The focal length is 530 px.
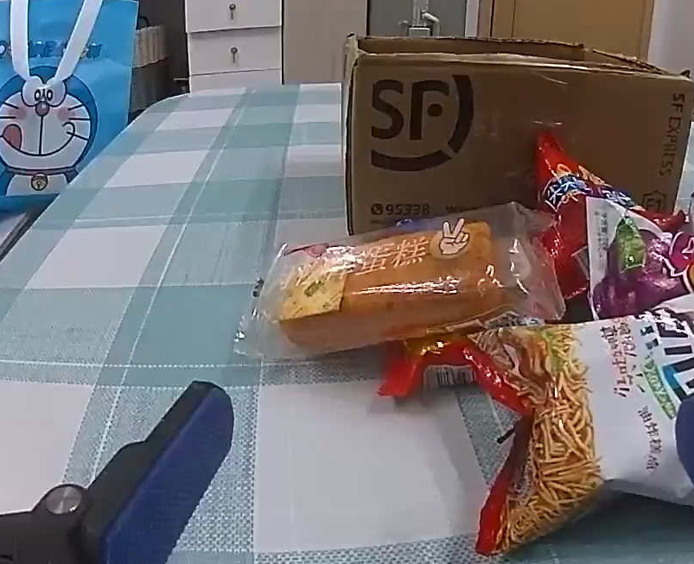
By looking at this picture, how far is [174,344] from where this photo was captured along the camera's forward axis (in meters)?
0.283

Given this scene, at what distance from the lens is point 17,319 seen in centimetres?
29.7

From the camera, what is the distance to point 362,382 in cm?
25.7

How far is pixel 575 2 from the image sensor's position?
2.577 m

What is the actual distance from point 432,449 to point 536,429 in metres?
0.061

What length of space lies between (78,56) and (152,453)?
2.425 feet

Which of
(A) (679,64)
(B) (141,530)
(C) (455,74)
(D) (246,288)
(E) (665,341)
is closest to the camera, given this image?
(B) (141,530)

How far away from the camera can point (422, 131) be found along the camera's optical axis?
0.311 metres

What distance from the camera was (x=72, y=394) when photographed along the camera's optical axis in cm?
24.6

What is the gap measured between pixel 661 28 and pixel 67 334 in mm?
3562

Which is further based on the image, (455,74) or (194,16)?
(194,16)

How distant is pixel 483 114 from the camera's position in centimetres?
30.3

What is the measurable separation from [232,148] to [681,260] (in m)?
0.461

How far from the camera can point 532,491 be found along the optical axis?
0.163 metres

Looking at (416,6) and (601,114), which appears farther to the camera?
(416,6)

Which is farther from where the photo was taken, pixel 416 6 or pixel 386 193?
pixel 416 6

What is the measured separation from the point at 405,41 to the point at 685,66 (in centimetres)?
295.5

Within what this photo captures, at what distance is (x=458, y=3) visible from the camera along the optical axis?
6.368 feet

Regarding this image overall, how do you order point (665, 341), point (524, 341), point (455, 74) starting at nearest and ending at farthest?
point (665, 341) → point (524, 341) → point (455, 74)

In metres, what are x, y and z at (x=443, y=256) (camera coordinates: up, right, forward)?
(0.011, 0.042, 0.228)

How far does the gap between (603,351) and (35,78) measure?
29.57 inches

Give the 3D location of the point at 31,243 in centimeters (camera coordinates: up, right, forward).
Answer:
(2.4, -26.0, 38.0)

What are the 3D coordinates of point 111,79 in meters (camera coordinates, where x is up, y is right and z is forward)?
(0.281, -0.360, 0.691)
